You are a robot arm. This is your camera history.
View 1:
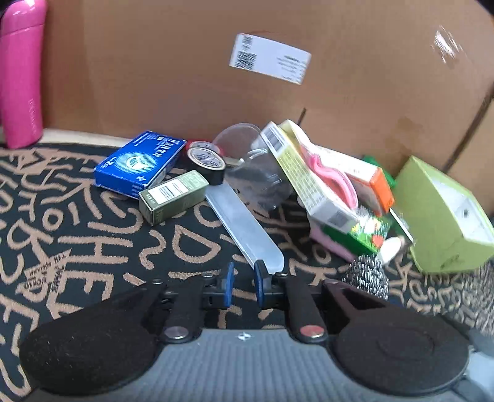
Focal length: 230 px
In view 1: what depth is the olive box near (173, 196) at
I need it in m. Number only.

0.175

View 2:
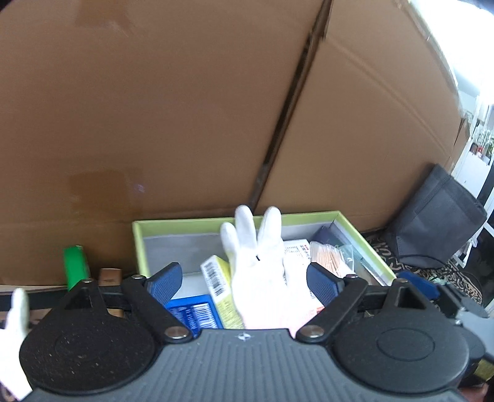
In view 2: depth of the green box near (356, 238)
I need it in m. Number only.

0.282

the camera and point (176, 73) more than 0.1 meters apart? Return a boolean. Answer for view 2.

True

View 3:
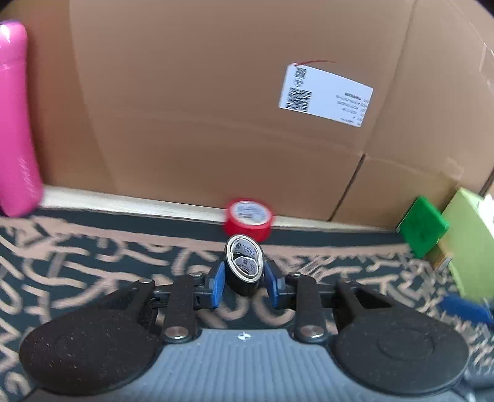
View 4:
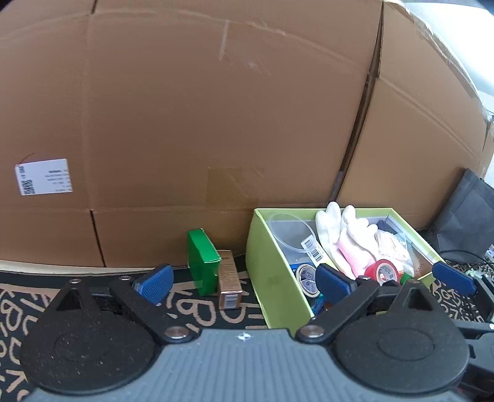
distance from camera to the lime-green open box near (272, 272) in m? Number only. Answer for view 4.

0.260

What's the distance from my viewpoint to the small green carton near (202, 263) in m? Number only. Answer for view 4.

0.252

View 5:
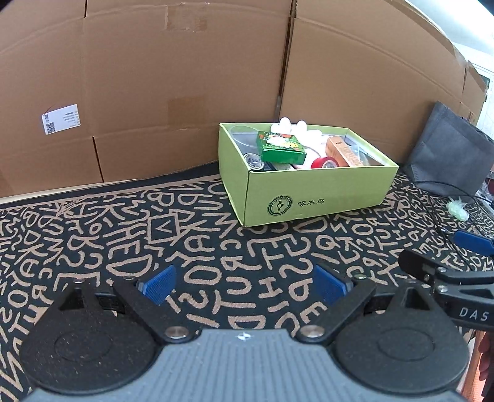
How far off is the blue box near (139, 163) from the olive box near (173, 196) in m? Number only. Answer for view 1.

0.057

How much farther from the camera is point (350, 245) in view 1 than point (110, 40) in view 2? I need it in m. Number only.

0.095

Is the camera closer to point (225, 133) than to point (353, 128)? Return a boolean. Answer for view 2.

True

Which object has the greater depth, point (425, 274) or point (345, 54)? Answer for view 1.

point (425, 274)

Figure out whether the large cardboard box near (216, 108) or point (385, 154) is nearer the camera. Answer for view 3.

large cardboard box near (216, 108)

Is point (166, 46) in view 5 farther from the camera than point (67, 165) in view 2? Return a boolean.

True

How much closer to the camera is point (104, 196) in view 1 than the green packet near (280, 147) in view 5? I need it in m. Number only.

0.164

